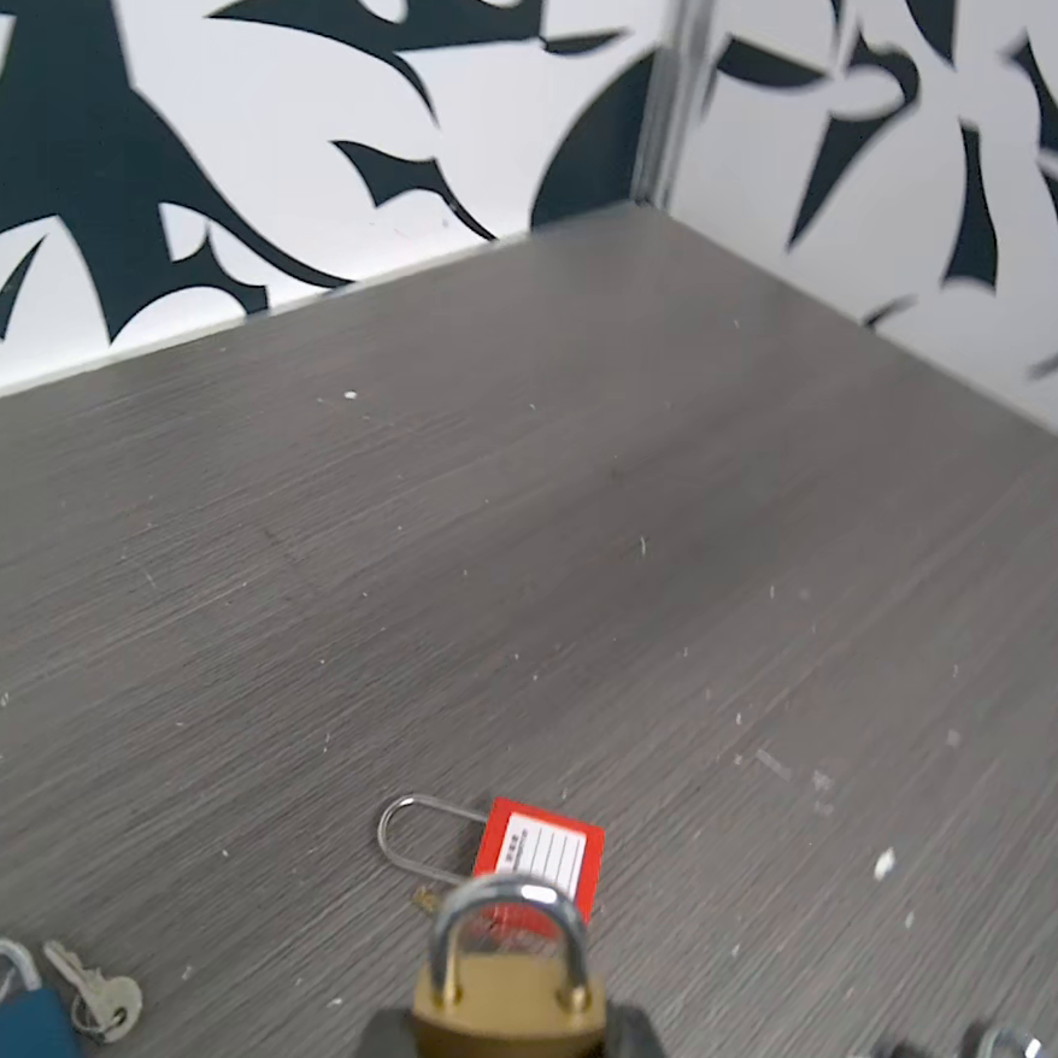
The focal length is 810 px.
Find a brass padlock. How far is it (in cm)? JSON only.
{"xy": [507, 1011], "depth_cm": 8.7}
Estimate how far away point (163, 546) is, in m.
0.422
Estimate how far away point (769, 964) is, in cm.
30.7
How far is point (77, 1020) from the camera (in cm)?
26.9
